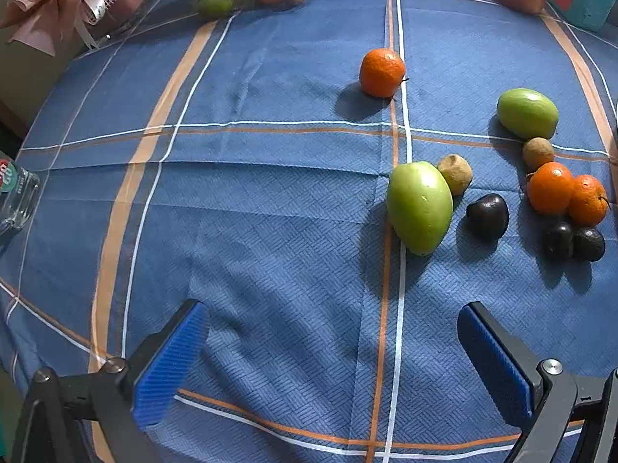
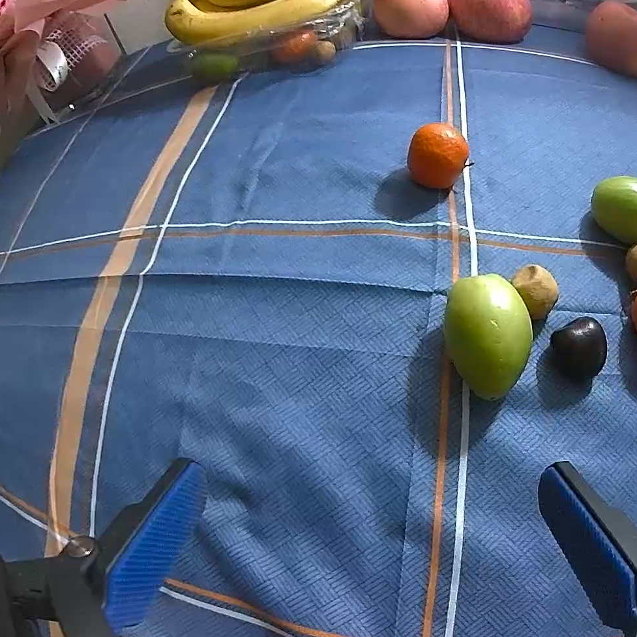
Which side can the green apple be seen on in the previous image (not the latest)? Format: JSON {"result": "right"}
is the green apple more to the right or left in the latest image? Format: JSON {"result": "right"}
